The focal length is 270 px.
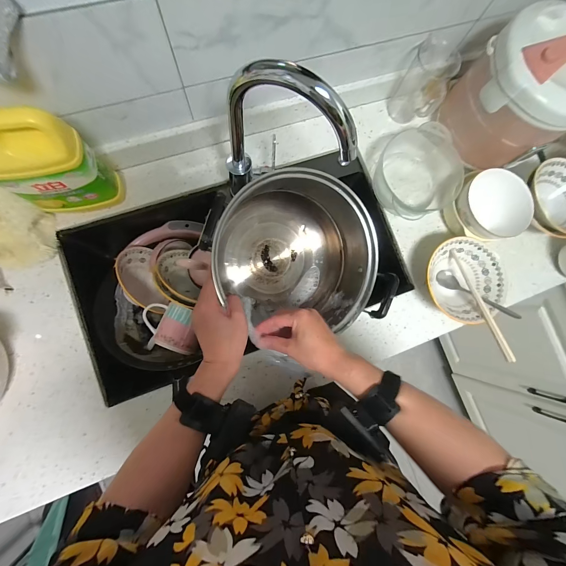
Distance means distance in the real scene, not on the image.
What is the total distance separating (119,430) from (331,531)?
46.5 cm

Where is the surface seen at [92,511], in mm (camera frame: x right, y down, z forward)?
(-183, 219, 255)

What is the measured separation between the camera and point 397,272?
2.053 ft

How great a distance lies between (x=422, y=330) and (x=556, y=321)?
51.2 cm

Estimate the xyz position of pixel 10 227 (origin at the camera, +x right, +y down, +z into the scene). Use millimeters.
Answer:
(-505, -103, 491)

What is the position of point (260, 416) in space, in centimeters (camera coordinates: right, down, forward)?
(-3.4, 20.5, 40.9)

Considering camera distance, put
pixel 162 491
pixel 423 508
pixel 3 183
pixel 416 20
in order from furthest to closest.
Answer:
1. pixel 416 20
2. pixel 3 183
3. pixel 162 491
4. pixel 423 508

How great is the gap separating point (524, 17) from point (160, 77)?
24.65 inches

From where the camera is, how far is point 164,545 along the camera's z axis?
214 mm

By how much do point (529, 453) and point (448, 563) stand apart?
4.146 ft

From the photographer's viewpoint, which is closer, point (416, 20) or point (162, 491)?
point (162, 491)

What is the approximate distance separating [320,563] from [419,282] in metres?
0.556

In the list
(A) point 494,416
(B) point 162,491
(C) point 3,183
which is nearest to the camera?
(B) point 162,491

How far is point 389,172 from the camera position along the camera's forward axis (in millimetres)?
623

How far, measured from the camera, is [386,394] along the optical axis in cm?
30.8

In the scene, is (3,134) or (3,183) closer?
(3,134)

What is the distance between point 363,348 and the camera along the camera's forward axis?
1.882 feet

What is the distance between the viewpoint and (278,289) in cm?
58.2

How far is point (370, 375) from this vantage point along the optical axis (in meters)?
0.322

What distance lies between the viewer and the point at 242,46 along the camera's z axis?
0.422 meters

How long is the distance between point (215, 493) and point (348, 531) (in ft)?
0.389

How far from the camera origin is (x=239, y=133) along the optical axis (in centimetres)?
40.6

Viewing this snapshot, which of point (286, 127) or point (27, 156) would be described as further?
point (286, 127)
